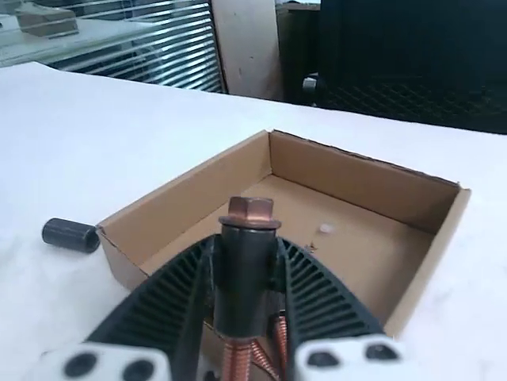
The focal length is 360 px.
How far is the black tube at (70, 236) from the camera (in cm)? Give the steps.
True size ≈ 1.8 cm
Edges: (68, 248), (74, 221)
Apparent size = √((74 - 68)² + (248 - 221)²) = 28 px
Depth = focal length · true size / apparent size = 360 · 1.8 / 28 = 23.1 cm
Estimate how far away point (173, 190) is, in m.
0.233
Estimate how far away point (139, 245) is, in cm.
22.4
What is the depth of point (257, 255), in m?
0.124
